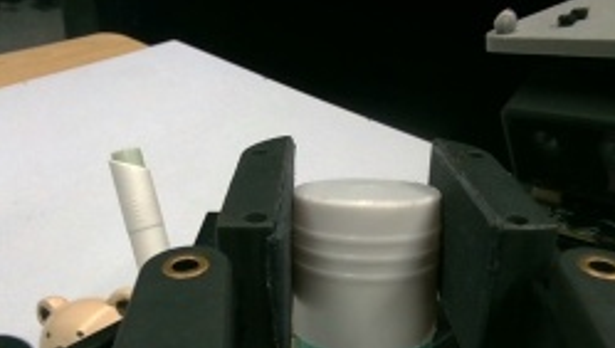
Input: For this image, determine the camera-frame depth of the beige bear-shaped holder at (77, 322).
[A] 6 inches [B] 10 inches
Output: A
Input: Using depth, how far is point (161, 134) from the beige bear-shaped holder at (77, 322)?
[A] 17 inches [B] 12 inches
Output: B
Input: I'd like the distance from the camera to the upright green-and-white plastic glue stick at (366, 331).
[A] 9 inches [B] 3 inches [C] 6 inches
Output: B
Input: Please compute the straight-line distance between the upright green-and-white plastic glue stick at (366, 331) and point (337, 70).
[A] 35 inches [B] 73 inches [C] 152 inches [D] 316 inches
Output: A
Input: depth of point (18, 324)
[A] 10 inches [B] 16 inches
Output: A
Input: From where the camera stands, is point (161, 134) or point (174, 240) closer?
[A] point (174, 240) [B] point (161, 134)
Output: A
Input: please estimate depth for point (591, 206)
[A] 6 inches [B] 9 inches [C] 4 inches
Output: A
